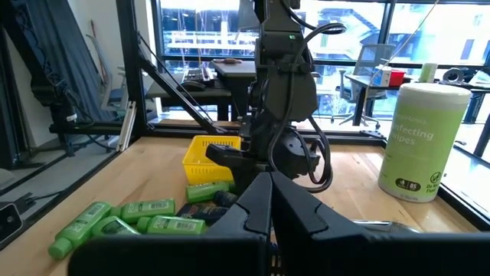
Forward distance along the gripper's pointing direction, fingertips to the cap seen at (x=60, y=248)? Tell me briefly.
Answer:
Approximately 6.0 inches.
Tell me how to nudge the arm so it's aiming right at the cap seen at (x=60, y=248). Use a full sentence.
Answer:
Move 10.2 inches left and 7.5 inches down to align with the cap seen at (x=60, y=248).
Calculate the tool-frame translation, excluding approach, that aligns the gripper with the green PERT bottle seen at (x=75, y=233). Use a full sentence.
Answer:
It's 9.9 inches left and 7.3 inches down in the gripper's frame.
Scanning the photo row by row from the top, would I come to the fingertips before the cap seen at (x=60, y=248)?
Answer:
Yes.
